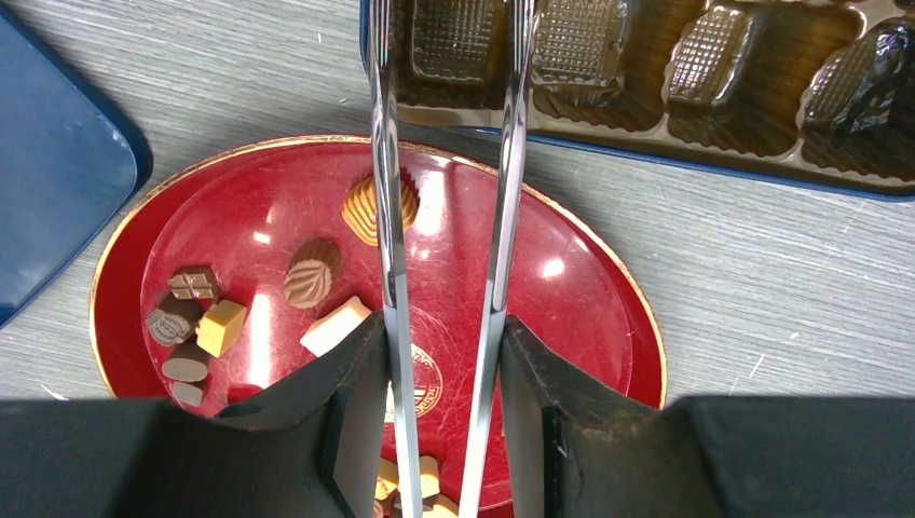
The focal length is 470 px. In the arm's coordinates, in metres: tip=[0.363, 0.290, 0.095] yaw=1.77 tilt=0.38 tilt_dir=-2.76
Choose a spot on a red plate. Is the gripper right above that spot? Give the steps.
Red plate: pixel (230, 216)
Spot straight below the gripper: (456, 224)
Offset right in the image ≈ -0.109 m
Offset up in the image ≈ 0.002 m
Image right, in the arm's axes = (cos(yaw), sin(yaw)) = (cos(1.77), sin(1.77)) = (-0.198, 0.980)
Image up, in the arm's axes = (-sin(yaw), cos(yaw)) = (-0.980, -0.198)
Move = offset right × image right + offset up × image up = -0.109 × (-0.198, 0.980) + 0.002 × (-0.980, -0.198) = (0.020, -0.107) m
New position = tip + move = (0.363, 0.290) + (0.020, -0.107) = (0.383, 0.183) m
Length of the move = √(0.020² + (-0.107)²) = 0.109 m
Lined up (within 0.02 m)? 0.109 ≥ 0.02, so no
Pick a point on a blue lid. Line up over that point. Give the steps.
Blue lid: pixel (74, 150)
Spot straight below the gripper: (456, 224)
Offset right in the image ≈ -0.174 m
Offset up in the image ≈ 0.032 m
Image right, in the arm's axes = (cos(yaw), sin(yaw)) = (cos(1.77), sin(1.77)) = (-0.198, 0.980)
Image up, in the arm's axes = (-sin(yaw), cos(yaw)) = (-0.980, -0.198)
Move = offset right × image right + offset up × image up = -0.174 × (-0.198, 0.980) + 0.032 × (-0.980, -0.198) = (0.003, -0.177) m
New position = tip + move = (0.363, 0.290) + (0.003, -0.177) = (0.366, 0.113) m
Length of the move = √(0.003² + (-0.177)²) = 0.177 m
Lined up already (within 0.02 m)? 0.177 ≥ 0.02, so no
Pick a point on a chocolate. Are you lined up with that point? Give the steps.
Chocolate: pixel (313, 272)
Spot straight below the gripper: (456, 224)
Offset right in the image ≈ -0.066 m
Offset up in the image ≈ -0.020 m
Image right, in the arm's axes = (cos(yaw), sin(yaw)) = (cos(1.77), sin(1.77)) = (-0.198, 0.980)
Image up, in the arm's axes = (-sin(yaw), cos(yaw)) = (-0.980, -0.198)
Move = offset right × image right + offset up × image up = -0.066 × (-0.198, 0.980) + (-0.020) × (-0.980, -0.198) = (0.033, -0.061) m
New position = tip + move = (0.363, 0.290) + (0.033, -0.061) = (0.396, 0.229) m
Length of the move = √(0.033² + (-0.061)²) = 0.069 m
Lined up (within 0.02 m)? 0.069 ≥ 0.02, so no
